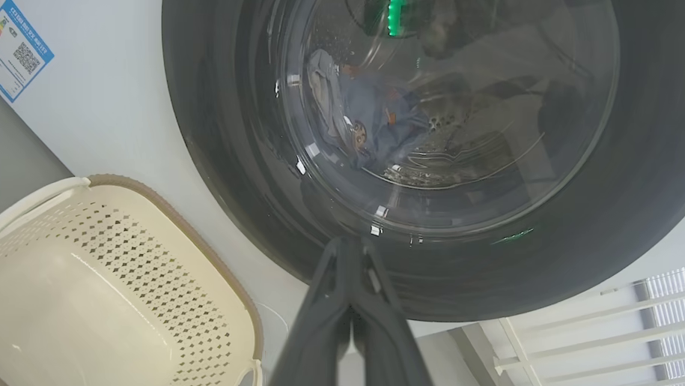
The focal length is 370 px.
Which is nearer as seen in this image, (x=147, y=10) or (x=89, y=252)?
(x=147, y=10)

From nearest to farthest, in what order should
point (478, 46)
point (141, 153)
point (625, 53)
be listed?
point (625, 53)
point (478, 46)
point (141, 153)

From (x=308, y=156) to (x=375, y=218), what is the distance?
0.341ft

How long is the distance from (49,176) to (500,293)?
1.823 ft

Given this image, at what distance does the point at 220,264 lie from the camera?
1.526ft

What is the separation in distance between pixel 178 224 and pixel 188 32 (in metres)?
0.22

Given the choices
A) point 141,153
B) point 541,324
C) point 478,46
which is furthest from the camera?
point 541,324

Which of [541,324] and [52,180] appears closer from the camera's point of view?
[52,180]

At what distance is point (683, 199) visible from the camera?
0.947ft

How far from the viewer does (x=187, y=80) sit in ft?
1.11

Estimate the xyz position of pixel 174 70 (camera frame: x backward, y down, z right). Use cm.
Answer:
(-33.7, -11.0, -15.0)

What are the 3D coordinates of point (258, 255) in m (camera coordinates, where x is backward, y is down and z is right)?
(-0.474, 0.082, -0.106)

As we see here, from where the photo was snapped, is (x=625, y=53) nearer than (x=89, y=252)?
Yes

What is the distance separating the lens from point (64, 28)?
0.38 meters

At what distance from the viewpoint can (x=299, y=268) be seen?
0.41m

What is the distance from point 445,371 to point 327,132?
126.1 cm

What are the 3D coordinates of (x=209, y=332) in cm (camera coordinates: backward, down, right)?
(-49.8, 19.1, -17.9)

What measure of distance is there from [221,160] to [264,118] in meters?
0.06

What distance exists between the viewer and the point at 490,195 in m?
0.38

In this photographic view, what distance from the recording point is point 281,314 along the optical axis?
524 mm

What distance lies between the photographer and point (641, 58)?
268 mm

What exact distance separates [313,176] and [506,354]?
1.73m

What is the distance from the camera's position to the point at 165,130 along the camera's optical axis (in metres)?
0.41
